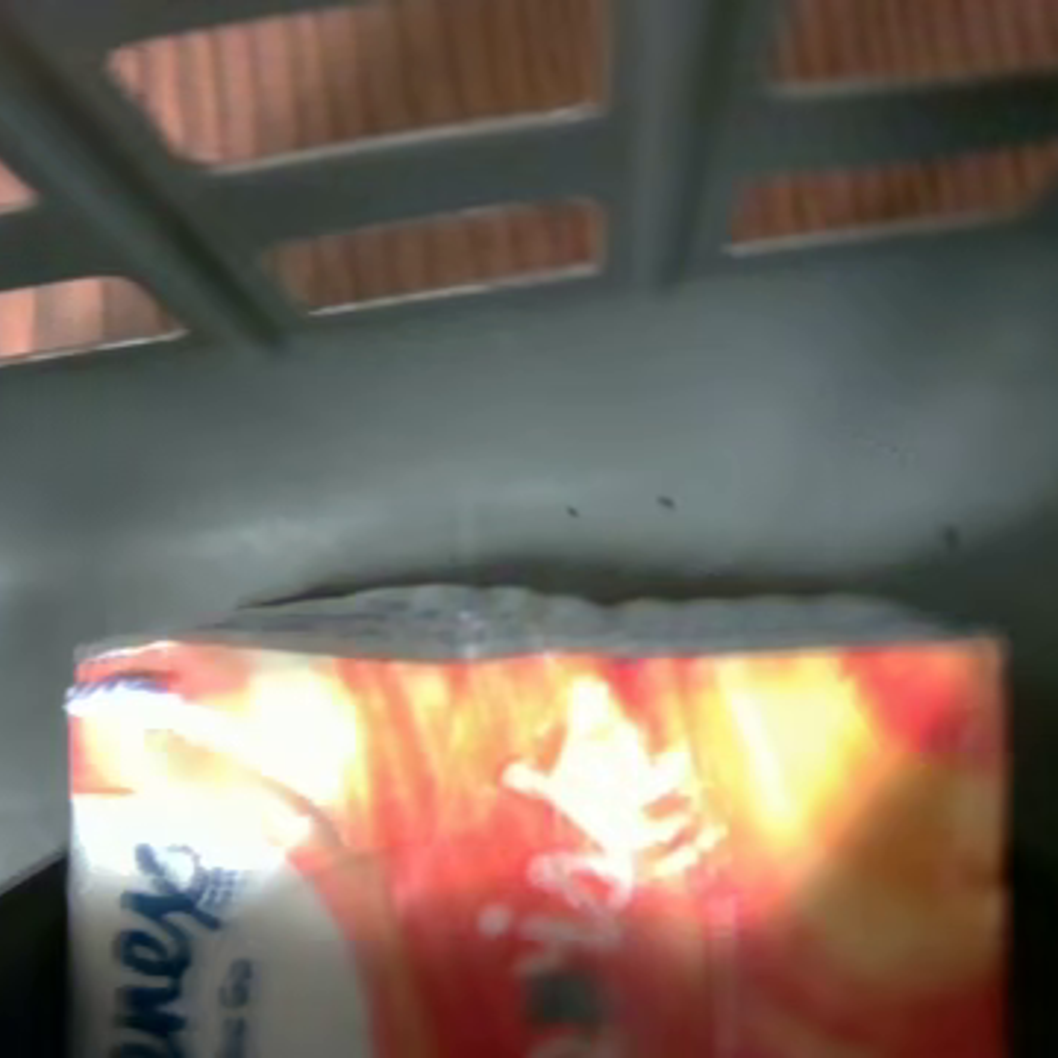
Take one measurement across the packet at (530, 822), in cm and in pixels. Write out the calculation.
True span ≈ 6.6 cm
Endpoints: (74, 822), (1003, 822)
Span in pixels = 1003 − 74 = 929 px
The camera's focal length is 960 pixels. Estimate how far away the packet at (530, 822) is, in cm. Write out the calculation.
Distance from the camera = focal length × true span / span in pixels = 960 × 6.6 / 929 = 6.8 cm
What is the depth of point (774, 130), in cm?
6.8
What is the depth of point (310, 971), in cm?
6.8
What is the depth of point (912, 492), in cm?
9.9
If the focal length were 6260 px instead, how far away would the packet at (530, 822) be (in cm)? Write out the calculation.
Distance from the camera = focal length × true span / span in pixels = 6260 × 6.6 / 929 = 44.5 cm
